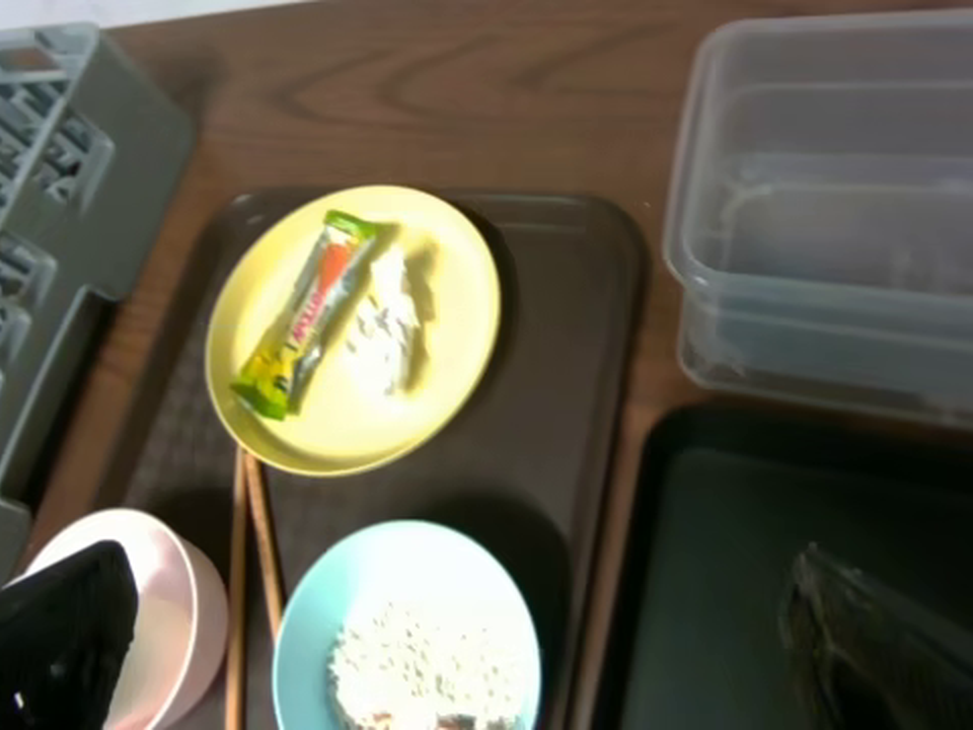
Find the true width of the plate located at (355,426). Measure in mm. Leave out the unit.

184

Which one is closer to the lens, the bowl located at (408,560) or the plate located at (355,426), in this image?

bowl

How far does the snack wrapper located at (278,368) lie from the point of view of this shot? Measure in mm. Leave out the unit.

394

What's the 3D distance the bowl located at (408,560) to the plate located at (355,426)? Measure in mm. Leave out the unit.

89

